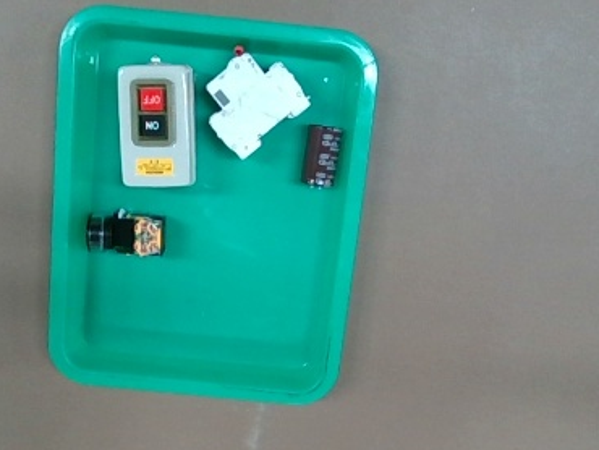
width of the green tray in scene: 26.0 centimetres.
